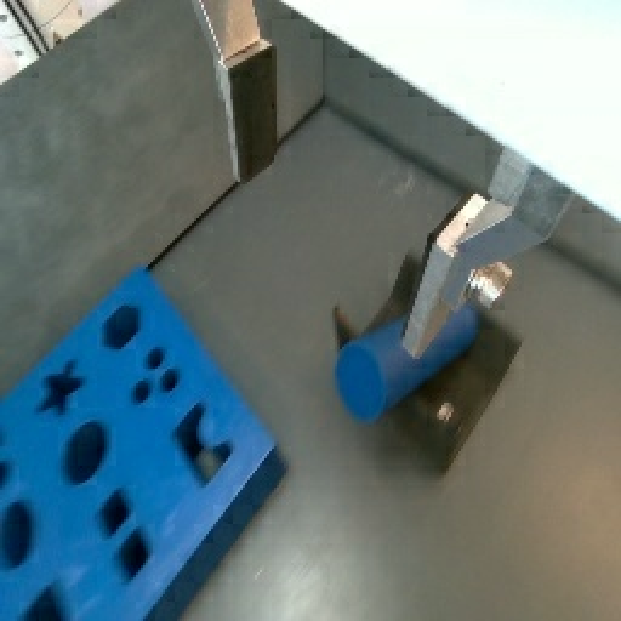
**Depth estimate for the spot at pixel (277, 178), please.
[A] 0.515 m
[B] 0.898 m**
[A] 0.515 m

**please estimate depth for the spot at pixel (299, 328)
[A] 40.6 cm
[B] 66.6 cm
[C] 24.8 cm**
[A] 40.6 cm

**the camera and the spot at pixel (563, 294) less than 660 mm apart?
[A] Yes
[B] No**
[A] Yes

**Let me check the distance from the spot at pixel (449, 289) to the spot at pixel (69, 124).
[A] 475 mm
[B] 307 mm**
[A] 475 mm

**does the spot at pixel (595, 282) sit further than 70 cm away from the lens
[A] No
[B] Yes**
[A] No

